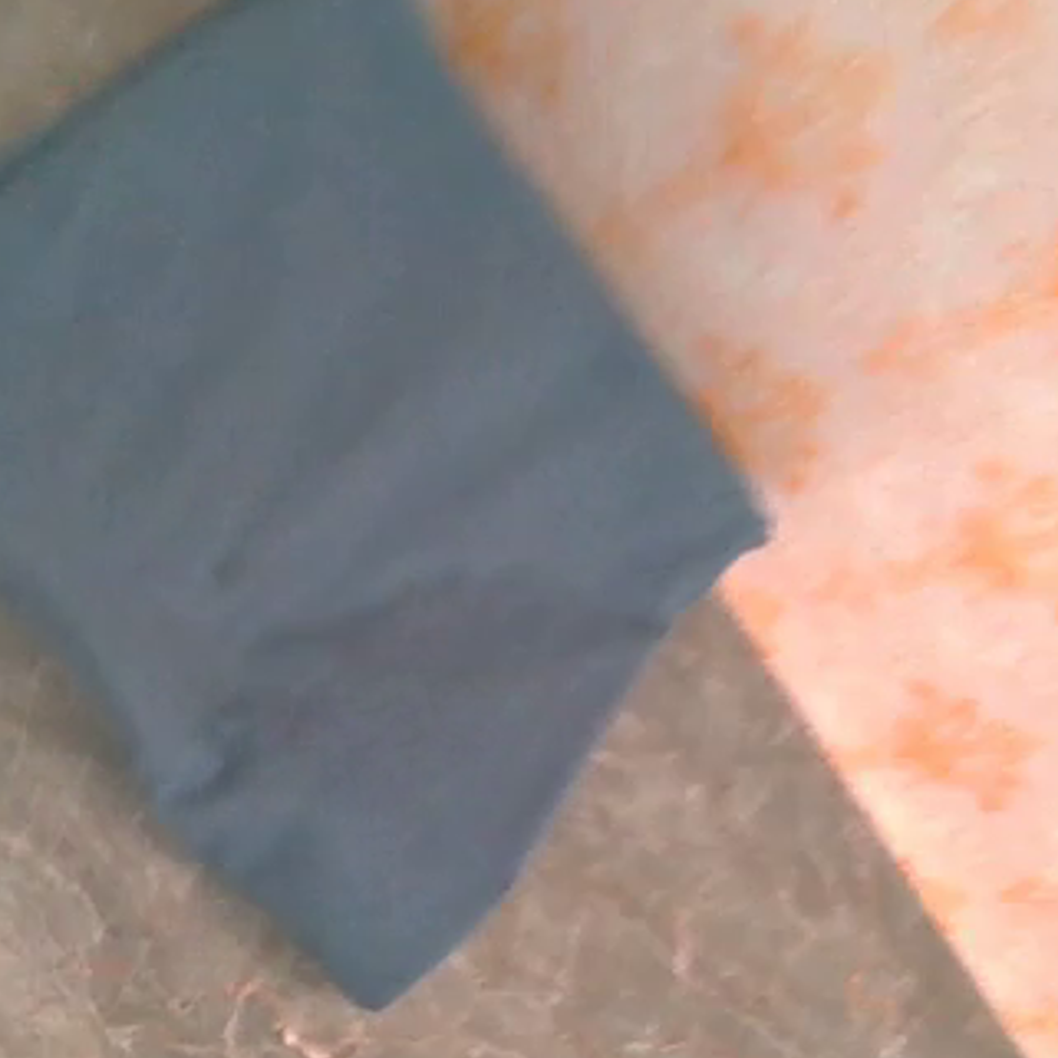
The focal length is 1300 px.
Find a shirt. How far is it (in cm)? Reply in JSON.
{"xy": [275, 482], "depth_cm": 32.6}
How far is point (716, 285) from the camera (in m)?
0.390
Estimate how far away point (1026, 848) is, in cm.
46.3
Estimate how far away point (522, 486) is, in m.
0.373
